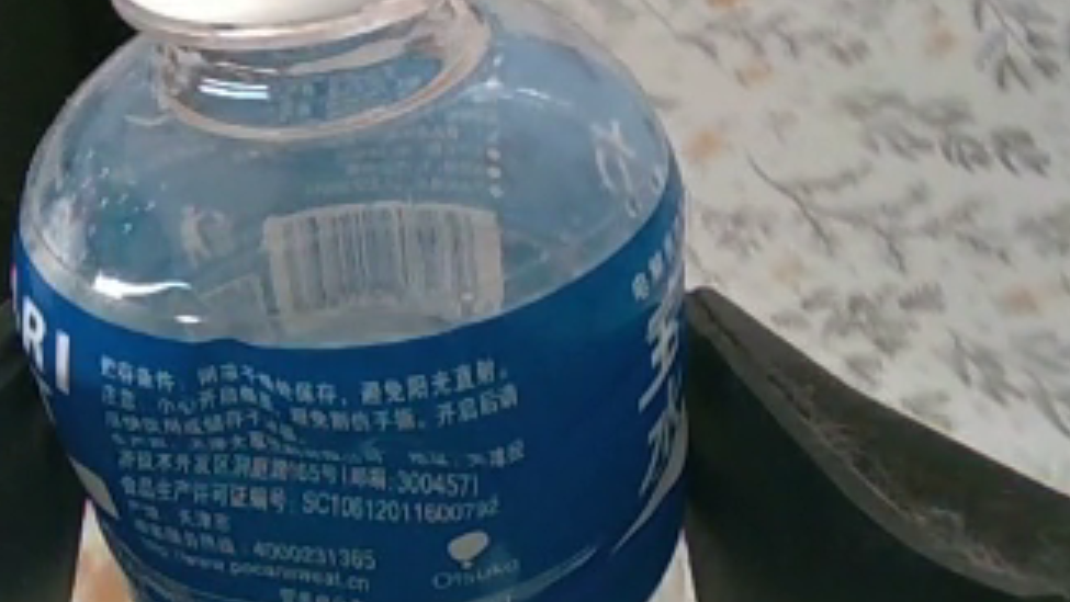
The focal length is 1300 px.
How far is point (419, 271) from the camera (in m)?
0.101
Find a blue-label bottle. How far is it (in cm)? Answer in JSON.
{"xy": [350, 350], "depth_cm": 9.8}
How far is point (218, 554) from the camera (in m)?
0.109
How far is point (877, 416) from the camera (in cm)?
10.3
